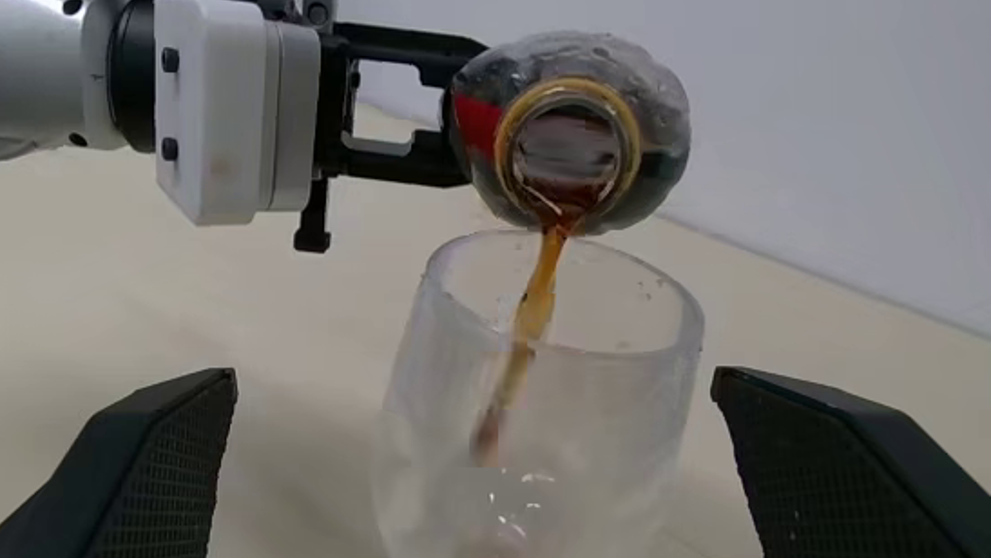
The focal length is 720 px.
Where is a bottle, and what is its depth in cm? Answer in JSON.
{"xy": [566, 122], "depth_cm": 14.8}
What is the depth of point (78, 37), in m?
0.195
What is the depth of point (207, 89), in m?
0.155
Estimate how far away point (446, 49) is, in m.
0.215
